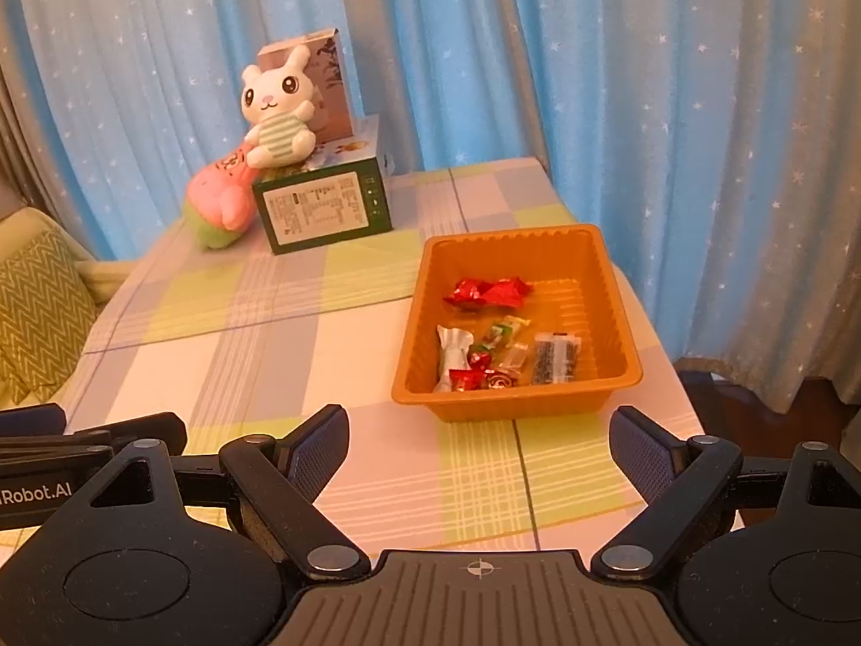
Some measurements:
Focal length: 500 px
Of the bunny plush at (277, 96) and the red snack packet at (471, 290), which sits deeper in the scene? bunny plush
How wide is the orange tray from the gripper's point of view? In cm, please. A rough figure will do. Leave out the unit. 21
Estimate the camera's range to the pink plush at (218, 208). In cm, please. A rough figure will do. Leave out the unit. 76
Which sits further from the lens, the orange tray or the green box? green box
